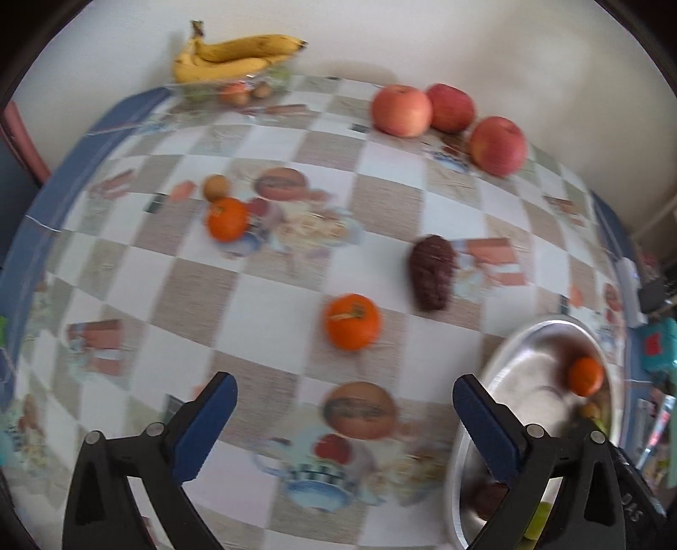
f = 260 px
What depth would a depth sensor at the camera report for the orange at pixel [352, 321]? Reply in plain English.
The camera sees the orange at pixel [352, 321] at a depth of 15.8 centimeters.
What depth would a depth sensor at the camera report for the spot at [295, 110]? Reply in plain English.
The camera sees the spot at [295, 110] at a depth of 27.9 centimeters.
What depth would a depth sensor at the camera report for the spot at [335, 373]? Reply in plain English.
The camera sees the spot at [335, 373] at a depth of 17.6 centimeters.
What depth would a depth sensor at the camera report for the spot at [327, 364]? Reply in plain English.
The camera sees the spot at [327, 364] at a depth of 17.7 centimeters.
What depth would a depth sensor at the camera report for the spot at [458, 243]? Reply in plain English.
The camera sees the spot at [458, 243] at a depth of 21.7 centimeters.
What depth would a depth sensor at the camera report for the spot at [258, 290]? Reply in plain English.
The camera sees the spot at [258, 290] at a depth of 19.1 centimeters.
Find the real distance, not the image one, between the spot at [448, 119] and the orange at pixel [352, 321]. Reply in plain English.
A string stretched from the spot at [448, 119] to the orange at pixel [352, 321] would measure 30.3 centimeters.
